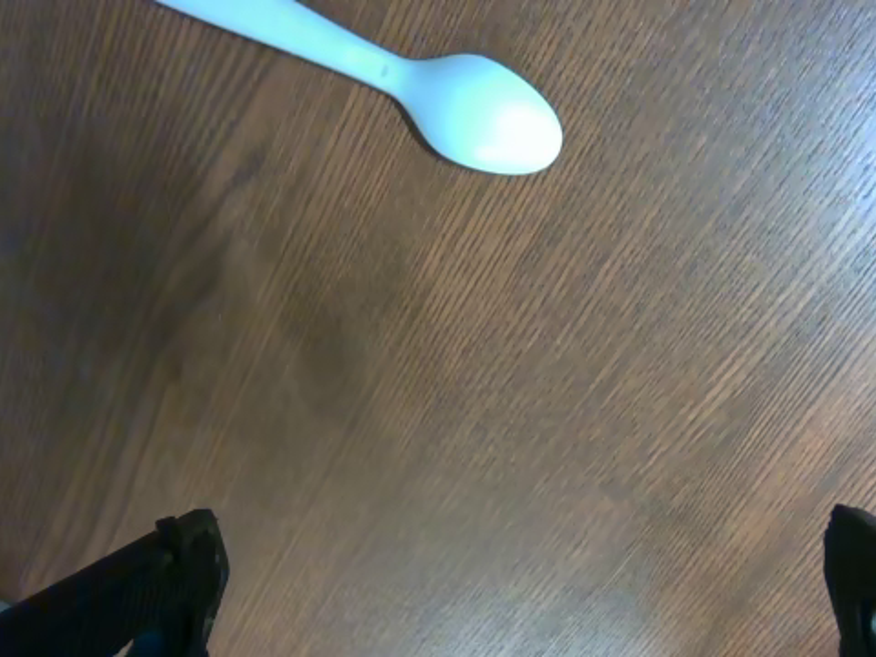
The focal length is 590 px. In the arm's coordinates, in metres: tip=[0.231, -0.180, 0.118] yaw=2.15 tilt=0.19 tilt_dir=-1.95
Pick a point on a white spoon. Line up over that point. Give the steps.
White spoon: at (480, 112)
Spot straight below the gripper: (550, 328)
Gap right in the picture ≈ -0.023 m
Gap up in the picture ≈ 0.074 m
Picture right, in the arm's axes = (cos(yaw), sin(yaw)) = (cos(2.15), sin(2.15)) = (-0.547, 0.837)
Picture up, in the arm's axes = (-sin(yaw), cos(yaw)) = (-0.837, -0.547)
Move = gap right · picture right + gap up · picture up = -0.023 · (-0.547, 0.837) + 0.074 · (-0.837, -0.547) = (-0.049, -0.060) m
Target = tip + move = (0.231, -0.180) + (-0.049, -0.060) = (0.182, -0.240) m
Length of the move = √((-0.049)² + (-0.060)²) = 0.077 m
Lined up to begin with (within 0.02 m)? 0.077 ≥ 0.02, so no
